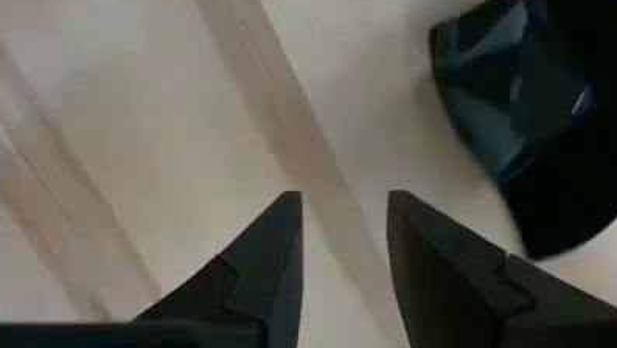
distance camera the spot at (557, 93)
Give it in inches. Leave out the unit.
7.3

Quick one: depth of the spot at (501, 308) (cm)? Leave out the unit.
6.5

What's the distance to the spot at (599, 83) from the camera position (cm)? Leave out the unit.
18.3

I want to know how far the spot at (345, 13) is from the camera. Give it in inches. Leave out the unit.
6.7

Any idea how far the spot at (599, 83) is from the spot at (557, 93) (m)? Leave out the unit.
0.015

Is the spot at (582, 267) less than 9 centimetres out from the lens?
no

